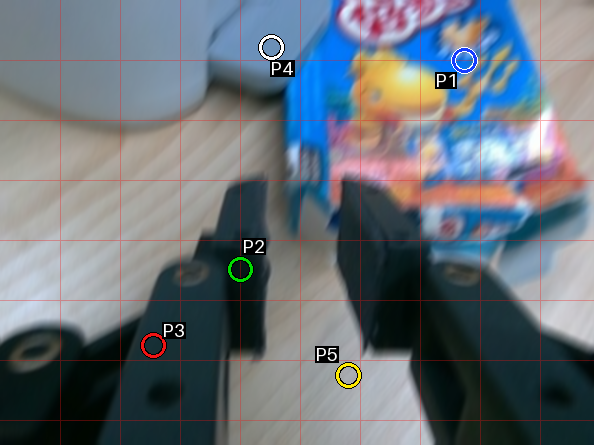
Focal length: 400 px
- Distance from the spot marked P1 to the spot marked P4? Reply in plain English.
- Straight-line distance, the spot marked P4 to the spot marked P1: 0.089 m.
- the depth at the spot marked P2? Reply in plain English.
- The spot marked P2 has a depth from the camera of 0.082 m.
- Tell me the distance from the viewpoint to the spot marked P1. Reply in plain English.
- From the viewpoint of this photo, the spot marked P1 is 0.189 m away.
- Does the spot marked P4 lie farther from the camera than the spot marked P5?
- yep
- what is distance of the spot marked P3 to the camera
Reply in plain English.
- The depth of the spot marked P3 is 0.059 m.
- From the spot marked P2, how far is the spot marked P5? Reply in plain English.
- The direct distance between the spot marked P2 and the spot marked P5 works out to 0.084 m.
